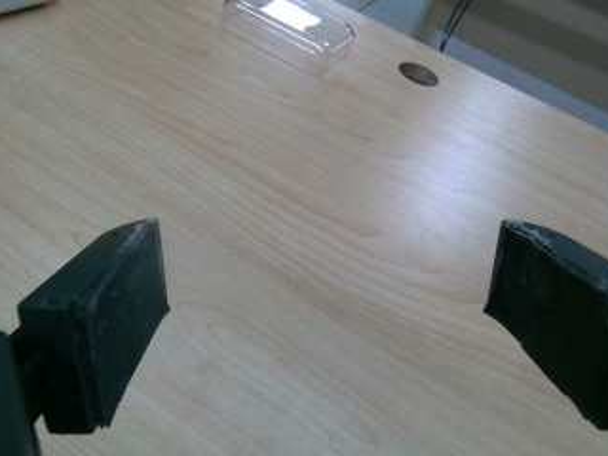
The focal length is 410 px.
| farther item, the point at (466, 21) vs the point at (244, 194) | point at (466, 21) |
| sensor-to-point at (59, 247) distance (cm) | 23.7 |
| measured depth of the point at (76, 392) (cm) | 6.6 |
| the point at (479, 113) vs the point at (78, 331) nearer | point at (78, 331) |
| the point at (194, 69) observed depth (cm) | 38.5 |
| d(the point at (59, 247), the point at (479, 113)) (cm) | 41.2 |
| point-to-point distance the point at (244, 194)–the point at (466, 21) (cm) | 157.4 |
